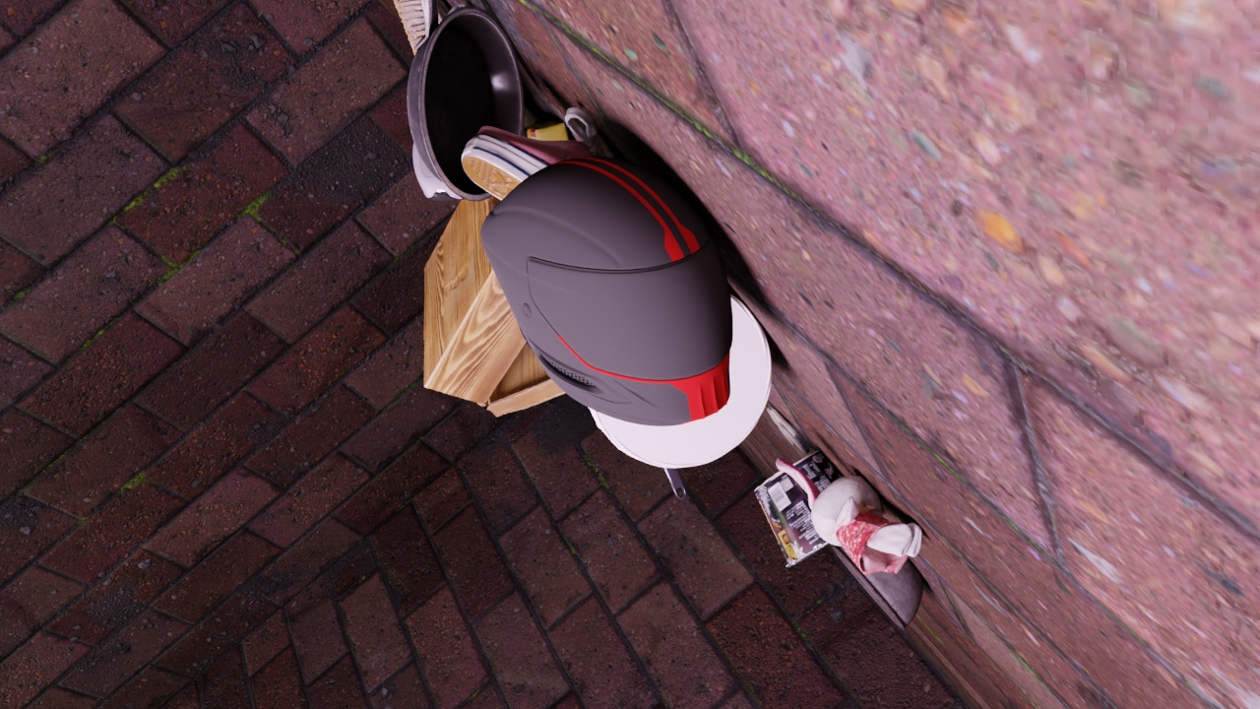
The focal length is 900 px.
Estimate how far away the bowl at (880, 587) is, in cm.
125.2
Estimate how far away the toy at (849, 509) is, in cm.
100.3
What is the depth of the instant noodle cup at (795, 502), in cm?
119.7
